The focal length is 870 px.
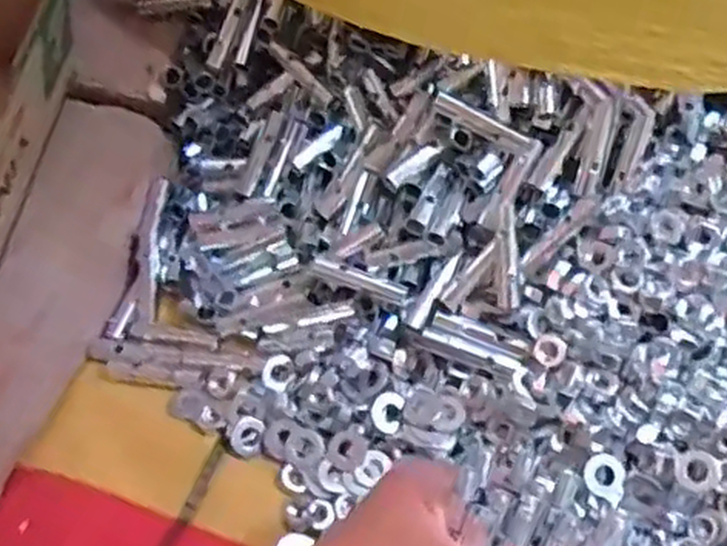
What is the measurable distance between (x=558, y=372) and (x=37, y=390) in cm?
21.7

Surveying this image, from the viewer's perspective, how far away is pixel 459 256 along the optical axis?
0.389m

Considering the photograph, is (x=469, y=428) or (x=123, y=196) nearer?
(x=469, y=428)

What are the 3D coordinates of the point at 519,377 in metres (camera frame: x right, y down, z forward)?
(0.065, 0.043, 0.360)

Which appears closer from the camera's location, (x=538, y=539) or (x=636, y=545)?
(x=538, y=539)

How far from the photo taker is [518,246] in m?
0.369

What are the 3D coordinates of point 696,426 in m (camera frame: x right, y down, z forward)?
(0.131, 0.060, 0.336)

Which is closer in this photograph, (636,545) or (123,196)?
(636,545)

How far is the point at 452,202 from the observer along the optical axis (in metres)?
0.381

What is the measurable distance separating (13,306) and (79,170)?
8.3 cm

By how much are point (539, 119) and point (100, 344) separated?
22.9 cm

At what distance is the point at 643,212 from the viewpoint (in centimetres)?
35.6

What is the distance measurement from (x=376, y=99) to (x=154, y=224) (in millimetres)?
125

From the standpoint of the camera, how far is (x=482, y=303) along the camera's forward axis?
378 mm

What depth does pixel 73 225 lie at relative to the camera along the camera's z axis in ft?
1.315

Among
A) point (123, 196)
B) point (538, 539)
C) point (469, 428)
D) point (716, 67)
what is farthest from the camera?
point (123, 196)

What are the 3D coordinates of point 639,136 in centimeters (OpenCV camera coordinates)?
(11.8, -5.8, 36.3)

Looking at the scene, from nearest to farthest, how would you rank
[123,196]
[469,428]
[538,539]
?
1. [538,539]
2. [469,428]
3. [123,196]

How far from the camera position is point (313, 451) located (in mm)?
375

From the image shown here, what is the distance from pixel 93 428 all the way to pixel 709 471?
0.262 metres

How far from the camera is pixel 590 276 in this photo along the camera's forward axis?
1.170 ft

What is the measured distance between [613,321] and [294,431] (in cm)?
14.3

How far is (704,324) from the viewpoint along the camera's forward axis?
0.342m
